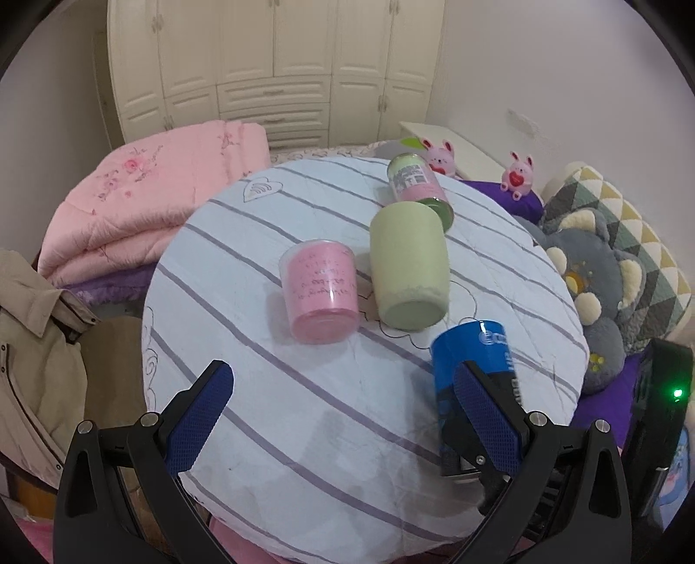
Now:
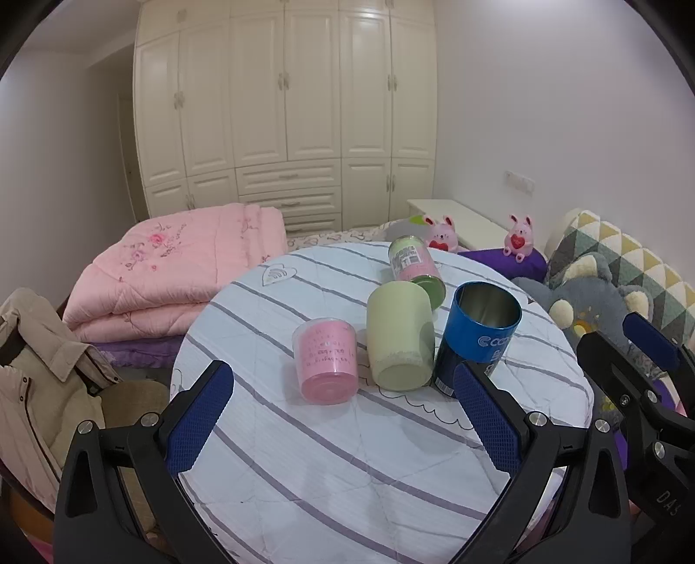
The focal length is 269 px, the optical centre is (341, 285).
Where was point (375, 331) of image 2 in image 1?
[382, 259]
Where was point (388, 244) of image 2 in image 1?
[386, 161]
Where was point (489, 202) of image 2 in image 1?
[487, 136]
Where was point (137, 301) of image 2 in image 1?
[111, 232]
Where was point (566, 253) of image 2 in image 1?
[564, 201]
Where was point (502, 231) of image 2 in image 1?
[498, 166]
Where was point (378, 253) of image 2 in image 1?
[374, 169]
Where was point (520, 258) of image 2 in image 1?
[517, 197]
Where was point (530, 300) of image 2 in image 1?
[535, 243]
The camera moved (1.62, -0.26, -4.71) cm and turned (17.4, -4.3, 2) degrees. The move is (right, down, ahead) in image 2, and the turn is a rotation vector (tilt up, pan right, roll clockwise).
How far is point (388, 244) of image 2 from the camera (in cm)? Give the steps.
In image 1: (386, 161)
Lens distortion: too large to triangulate
Estimated depth: about 55.9 cm
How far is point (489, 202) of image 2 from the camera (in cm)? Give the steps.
In image 1: (487, 136)
Lens distortion: too large to triangulate
Estimated depth: about 143.9 cm
